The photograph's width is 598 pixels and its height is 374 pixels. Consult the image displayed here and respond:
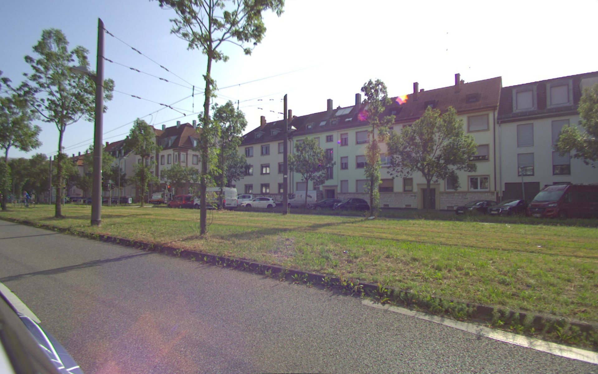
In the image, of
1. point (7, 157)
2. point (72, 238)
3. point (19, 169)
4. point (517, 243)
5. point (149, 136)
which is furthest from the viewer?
point (19, 169)

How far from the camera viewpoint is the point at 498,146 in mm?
31387

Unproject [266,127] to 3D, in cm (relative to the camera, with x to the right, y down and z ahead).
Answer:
(-514, -1048, 5761)

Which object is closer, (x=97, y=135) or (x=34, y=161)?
(x=97, y=135)

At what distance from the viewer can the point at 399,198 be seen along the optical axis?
37302 mm

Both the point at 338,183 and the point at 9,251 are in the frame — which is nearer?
the point at 9,251

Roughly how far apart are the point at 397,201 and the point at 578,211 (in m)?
18.4

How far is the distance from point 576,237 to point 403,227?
531cm

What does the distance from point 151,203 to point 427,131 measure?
188 ft

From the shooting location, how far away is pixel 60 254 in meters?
7.93

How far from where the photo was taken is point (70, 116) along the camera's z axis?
17.5 meters

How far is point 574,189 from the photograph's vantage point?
20.3 metres

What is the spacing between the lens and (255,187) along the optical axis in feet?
171

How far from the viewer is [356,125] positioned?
135 ft

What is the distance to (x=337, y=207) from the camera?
29.9 meters

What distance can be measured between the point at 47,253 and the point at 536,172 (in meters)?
36.5

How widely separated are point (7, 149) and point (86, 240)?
77.8 feet

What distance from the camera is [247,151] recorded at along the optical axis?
53793 mm

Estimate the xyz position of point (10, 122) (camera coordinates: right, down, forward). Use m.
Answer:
(-22.45, -4.91, 24.60)

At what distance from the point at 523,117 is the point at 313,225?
2771 cm

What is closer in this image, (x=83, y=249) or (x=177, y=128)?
(x=83, y=249)

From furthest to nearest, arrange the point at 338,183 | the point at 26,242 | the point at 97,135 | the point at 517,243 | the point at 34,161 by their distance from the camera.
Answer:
the point at 34,161
the point at 338,183
the point at 97,135
the point at 26,242
the point at 517,243

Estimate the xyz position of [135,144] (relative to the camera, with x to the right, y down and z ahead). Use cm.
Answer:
(-1626, -416, 3176)
